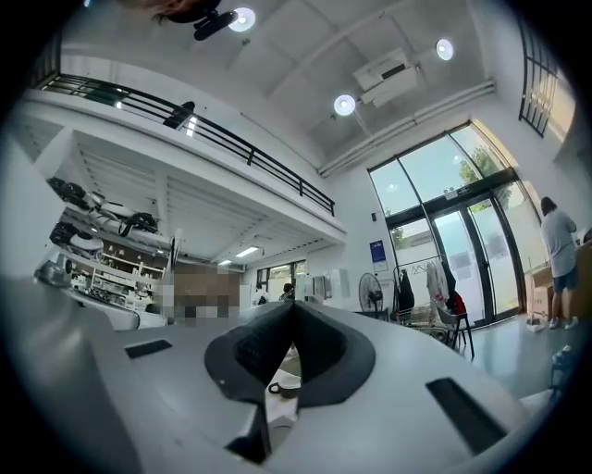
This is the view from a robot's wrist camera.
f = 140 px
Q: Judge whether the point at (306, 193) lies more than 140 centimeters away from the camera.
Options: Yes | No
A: Yes
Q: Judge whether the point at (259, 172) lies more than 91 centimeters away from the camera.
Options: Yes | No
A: Yes
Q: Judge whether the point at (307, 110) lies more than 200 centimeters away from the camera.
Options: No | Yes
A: Yes
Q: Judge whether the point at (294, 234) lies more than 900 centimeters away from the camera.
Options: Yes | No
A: No
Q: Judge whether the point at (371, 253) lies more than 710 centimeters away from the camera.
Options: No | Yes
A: No
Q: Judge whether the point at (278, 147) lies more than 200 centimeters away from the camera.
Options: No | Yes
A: Yes
